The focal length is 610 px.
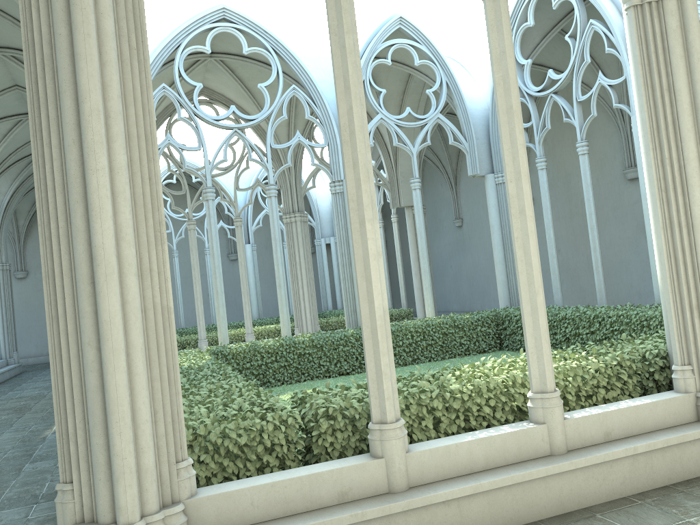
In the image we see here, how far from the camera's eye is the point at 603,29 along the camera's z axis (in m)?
10.9

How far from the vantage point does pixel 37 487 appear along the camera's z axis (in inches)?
253

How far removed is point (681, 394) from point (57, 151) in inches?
192

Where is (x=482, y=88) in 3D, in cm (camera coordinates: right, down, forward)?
(331, -433, 1509)

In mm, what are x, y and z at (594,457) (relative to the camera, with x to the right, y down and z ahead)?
(1731, 1382, 4294)

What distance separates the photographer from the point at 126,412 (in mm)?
3307

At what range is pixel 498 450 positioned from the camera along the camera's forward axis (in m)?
4.28

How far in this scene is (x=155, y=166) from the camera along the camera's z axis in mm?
3720

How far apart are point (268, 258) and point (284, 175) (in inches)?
509

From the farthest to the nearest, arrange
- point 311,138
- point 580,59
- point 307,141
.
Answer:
point 311,138, point 307,141, point 580,59

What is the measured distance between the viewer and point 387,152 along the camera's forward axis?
18.6 m

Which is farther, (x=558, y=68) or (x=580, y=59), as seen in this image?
(x=558, y=68)

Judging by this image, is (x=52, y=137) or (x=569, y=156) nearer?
(x=52, y=137)

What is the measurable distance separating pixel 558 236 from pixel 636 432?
592 inches

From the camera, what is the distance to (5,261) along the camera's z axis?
22.1 meters

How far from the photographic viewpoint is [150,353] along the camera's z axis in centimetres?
354

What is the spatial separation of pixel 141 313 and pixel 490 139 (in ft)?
40.0

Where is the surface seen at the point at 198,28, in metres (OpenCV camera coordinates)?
(-3.08, -4.76, 12.31)

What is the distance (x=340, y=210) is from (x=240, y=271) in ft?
16.4

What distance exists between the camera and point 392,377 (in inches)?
162

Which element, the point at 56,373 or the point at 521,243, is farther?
the point at 521,243

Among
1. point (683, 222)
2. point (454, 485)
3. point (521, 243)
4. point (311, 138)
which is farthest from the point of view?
point (311, 138)

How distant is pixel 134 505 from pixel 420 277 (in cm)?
1564
